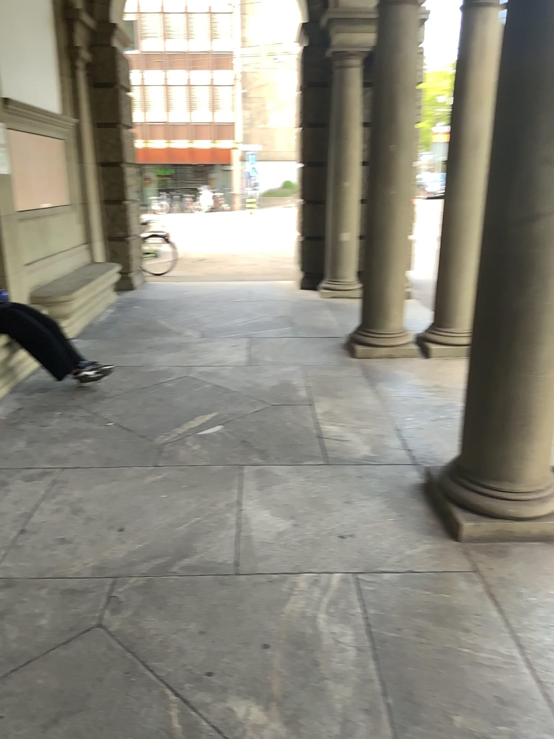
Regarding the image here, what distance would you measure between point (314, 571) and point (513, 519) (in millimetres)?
968

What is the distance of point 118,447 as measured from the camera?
3.72 meters

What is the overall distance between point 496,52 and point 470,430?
1.58 meters

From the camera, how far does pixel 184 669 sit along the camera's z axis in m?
2.03

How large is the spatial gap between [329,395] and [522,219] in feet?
7.68

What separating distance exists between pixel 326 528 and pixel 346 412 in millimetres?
1490

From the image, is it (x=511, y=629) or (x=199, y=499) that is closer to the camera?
(x=511, y=629)

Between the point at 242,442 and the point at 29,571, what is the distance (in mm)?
1533

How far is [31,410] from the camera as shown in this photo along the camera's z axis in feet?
14.2

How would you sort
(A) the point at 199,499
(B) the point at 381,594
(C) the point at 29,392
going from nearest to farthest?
(B) the point at 381,594, (A) the point at 199,499, (C) the point at 29,392

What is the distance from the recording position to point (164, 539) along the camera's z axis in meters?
2.77

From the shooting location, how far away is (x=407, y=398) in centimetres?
460

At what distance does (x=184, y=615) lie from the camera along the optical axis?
2.29m

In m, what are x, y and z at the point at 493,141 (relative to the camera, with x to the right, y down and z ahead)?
(0.87, -0.88, 2.46)

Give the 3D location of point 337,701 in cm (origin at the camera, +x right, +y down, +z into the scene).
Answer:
(19, 106, 192)

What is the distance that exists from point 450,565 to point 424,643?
0.51 metres

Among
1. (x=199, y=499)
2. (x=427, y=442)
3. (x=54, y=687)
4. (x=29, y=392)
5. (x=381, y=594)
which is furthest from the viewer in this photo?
(x=29, y=392)

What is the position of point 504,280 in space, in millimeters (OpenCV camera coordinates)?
(955, -339, 2566)

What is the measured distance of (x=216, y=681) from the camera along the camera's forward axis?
1985 mm

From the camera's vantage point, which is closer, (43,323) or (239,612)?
(239,612)

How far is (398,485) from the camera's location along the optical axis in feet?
10.8

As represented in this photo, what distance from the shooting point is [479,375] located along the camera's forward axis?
272 cm
